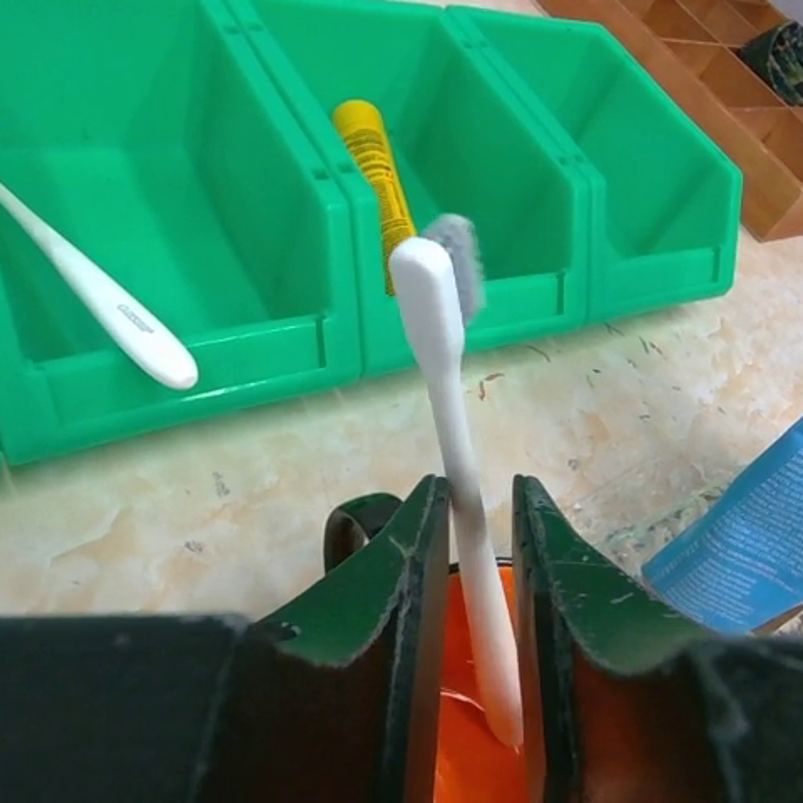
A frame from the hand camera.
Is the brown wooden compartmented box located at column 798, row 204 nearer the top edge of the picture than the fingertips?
Yes
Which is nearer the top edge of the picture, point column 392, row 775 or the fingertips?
The fingertips
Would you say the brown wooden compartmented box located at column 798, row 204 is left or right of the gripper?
Right
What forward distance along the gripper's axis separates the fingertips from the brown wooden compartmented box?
Approximately 346 mm
